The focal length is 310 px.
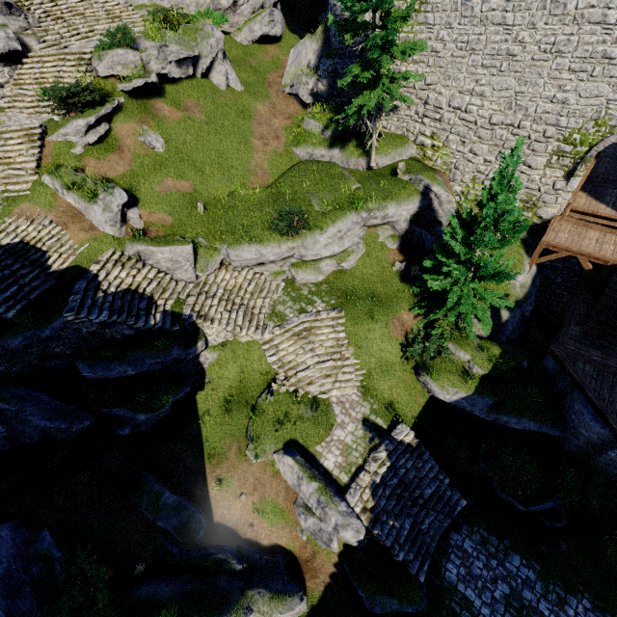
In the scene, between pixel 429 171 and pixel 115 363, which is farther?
pixel 429 171

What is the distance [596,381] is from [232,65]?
1051 inches

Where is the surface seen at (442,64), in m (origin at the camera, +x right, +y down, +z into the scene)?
(6.73, -12.31, 15.54)

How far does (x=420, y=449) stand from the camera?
42.8 feet

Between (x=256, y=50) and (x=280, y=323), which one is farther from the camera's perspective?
(x=256, y=50)

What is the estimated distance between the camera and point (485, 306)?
50.5 feet

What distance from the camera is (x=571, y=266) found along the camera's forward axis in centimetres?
1692

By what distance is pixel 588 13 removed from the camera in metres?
11.7

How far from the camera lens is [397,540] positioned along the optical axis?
38.3ft

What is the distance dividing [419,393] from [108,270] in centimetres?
1535

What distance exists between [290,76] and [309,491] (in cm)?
2340

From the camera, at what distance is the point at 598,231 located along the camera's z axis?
15188 millimetres

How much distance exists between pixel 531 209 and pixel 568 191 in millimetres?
1650

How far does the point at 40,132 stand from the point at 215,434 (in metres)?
16.1

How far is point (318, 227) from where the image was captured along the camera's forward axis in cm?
1502

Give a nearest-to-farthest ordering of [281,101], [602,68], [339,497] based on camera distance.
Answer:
[339,497] → [602,68] → [281,101]

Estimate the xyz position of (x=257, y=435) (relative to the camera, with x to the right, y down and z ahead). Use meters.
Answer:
(-2.16, 5.42, 13.19)

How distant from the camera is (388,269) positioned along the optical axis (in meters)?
16.2

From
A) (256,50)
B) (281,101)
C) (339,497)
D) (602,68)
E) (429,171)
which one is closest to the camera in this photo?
(339,497)

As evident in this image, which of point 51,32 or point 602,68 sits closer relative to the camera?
point 602,68

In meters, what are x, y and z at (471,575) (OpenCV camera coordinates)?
(6.12, 9.99, 11.56)

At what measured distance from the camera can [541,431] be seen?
1316 centimetres

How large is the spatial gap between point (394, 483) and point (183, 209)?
16.2 meters
